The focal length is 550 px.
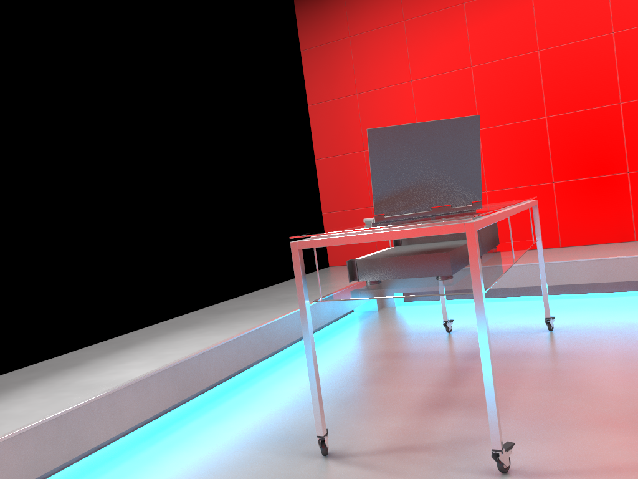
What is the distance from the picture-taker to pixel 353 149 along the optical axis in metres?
4.93

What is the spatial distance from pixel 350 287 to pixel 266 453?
0.61m

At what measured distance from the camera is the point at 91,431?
178 cm

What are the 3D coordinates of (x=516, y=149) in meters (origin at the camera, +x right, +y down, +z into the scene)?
(1.54, -0.70, 4.30)

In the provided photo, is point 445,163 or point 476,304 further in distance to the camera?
point 445,163

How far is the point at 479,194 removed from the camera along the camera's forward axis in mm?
1701

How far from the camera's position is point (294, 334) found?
2.94 m

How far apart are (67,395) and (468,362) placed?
5.40 feet

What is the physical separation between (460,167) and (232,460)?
1.17 meters

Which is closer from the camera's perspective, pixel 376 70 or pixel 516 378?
pixel 516 378

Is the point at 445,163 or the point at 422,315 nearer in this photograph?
the point at 445,163

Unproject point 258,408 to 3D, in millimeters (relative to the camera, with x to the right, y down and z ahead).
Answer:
(-243, 685, 2237)

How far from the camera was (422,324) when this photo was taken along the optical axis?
3.36 meters

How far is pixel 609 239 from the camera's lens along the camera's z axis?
13.4 ft

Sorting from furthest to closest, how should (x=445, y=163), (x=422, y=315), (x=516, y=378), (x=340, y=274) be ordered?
1. (x=340, y=274)
2. (x=422, y=315)
3. (x=516, y=378)
4. (x=445, y=163)

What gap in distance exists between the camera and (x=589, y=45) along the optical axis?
4.01 m

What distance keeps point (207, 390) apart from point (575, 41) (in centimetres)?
354

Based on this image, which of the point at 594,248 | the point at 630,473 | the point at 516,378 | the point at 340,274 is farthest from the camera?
the point at 340,274

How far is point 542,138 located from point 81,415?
3725 mm

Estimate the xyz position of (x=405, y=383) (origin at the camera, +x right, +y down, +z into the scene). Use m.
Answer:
(0.36, 0.60, 2.30)

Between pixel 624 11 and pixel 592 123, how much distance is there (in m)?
0.78

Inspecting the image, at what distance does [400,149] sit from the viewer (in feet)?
5.39

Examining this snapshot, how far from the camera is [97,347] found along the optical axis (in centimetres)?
267
